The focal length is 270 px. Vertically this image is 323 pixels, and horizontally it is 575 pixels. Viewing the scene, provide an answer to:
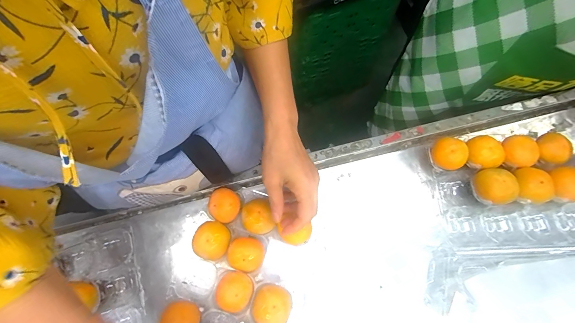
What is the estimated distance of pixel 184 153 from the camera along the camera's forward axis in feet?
1.026

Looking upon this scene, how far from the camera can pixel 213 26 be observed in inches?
9.21

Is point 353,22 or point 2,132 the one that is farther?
point 353,22

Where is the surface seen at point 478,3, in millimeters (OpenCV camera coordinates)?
(265, -220, 380)

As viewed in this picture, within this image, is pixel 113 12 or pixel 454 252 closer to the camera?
pixel 113 12

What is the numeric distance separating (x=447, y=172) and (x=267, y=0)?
0.354m

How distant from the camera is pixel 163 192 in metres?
0.338

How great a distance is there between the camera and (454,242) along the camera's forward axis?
388mm

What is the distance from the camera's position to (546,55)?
1.256 feet

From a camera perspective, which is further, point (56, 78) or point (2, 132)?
point (2, 132)

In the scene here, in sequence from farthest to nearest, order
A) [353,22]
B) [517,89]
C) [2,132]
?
[353,22]
[517,89]
[2,132]

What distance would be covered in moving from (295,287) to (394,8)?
1105 millimetres

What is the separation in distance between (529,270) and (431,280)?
0.129 m

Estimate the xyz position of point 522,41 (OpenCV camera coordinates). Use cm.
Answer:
(32.5, -16.6, 38.0)

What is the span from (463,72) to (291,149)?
1.104 feet

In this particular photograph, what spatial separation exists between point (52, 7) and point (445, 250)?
46.1 centimetres

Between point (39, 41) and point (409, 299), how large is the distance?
445 millimetres

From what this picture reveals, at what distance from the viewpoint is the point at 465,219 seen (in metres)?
0.404

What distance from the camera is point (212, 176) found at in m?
0.364

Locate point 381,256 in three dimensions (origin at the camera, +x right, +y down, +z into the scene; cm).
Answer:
(13.2, 13.5, 38.8)

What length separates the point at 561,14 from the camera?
342 mm

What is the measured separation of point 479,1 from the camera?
0.378 meters

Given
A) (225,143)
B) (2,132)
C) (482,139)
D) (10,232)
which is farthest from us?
(482,139)
